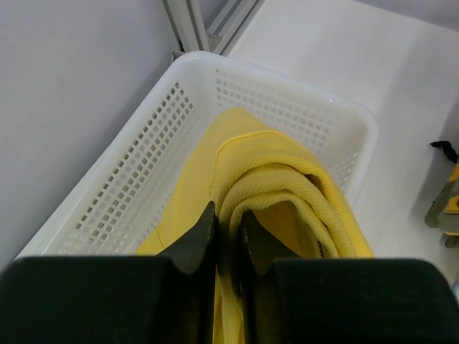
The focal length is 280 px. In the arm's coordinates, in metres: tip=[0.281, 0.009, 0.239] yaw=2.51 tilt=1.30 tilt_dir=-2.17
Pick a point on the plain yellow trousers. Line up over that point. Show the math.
Plain yellow trousers: pixel (272, 172)
Where the gripper would land: (228, 207)
Offset right in the image ≈ 0.022 m
Offset up in the image ≈ 0.007 m
Image right, in the arm's axes = (cos(yaw), sin(yaw)) = (cos(2.51), sin(2.51)) = (-0.807, 0.590)
Image up, in the arm's axes = (-sin(yaw), cos(yaw)) = (-0.590, -0.807)
Move = offset right · image right + offset up · image up = 0.022 · (-0.807, 0.590) + 0.007 · (-0.590, -0.807) = (-0.022, 0.007) m
Target = tip + move = (0.281, 0.009) + (-0.022, 0.007) = (0.259, 0.016) m
Distance to move = √((-0.022)² + 0.007²) = 0.023 m
Lined up already (within 0.02 m)? 0.023 ≥ 0.02, so no
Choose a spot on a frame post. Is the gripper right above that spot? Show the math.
Frame post: pixel (191, 21)
Where the gripper would land: (228, 207)
Offset right in the image ≈ -0.062 m
Offset up in the image ≈ 0.282 m
Image right, in the arm's axes = (cos(yaw), sin(yaw)) = (cos(2.51), sin(2.51)) = (-0.807, 0.590)
Image up, in the arm's axes = (-sin(yaw), cos(yaw)) = (-0.590, -0.807)
Move = offset right · image right + offset up · image up = -0.062 · (-0.807, 0.590) + 0.282 · (-0.590, -0.807) = (-0.116, -0.264) m
Target = tip + move = (0.281, 0.009) + (-0.116, -0.264) = (0.165, -0.255) m
Distance to move = √((-0.116)² + (-0.264)²) = 0.288 m
Lined up (within 0.02 m)? 0.288 ≥ 0.02, so no
